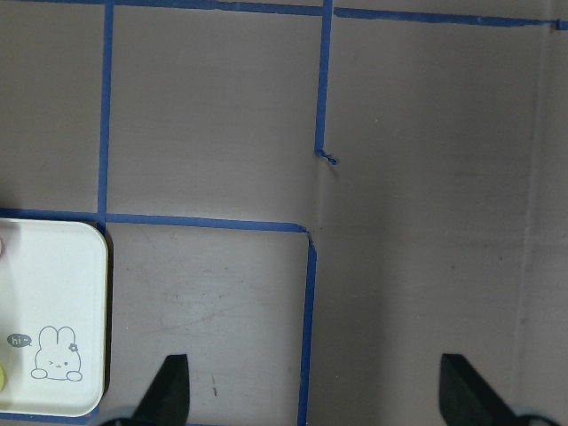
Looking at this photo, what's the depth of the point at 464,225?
~46.5 cm.
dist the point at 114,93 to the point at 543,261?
~52.0 cm.
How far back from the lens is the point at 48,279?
~47.0 cm.
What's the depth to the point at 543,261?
~46.7 cm.
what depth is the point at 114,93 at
~46.0 cm.
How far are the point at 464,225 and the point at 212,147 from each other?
~29.8 cm.
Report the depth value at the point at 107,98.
~46.0 cm.
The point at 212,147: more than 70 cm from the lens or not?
No.
